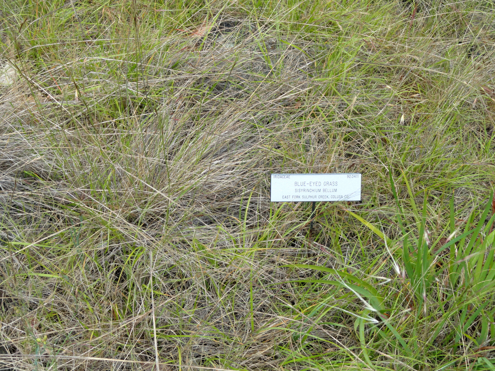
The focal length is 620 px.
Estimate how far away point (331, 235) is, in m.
0.874
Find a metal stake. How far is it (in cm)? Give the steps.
Pixel: (312, 215)
Endpoints: (310, 232), (314, 201)
Apparent span = √((314 − 310)² + (232 − 201)²) = 31 px
Real span ≈ 4.4 cm
Distance from the camera = focal length × real span / apparent span = 620 × 4.4 / 31 = 88.0 cm
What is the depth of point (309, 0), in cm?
109.2
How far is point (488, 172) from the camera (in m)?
0.918
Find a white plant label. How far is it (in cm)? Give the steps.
Pixel: (316, 187)
Endpoints: (271, 188), (360, 186)
Apparent span = √((360 − 271)² + (188 − 186)²) = 89 px
Real span ≈ 11.9 cm
Distance from the camera = focal length × real span / apparent span = 620 × 11.9 / 89 = 82.9 cm
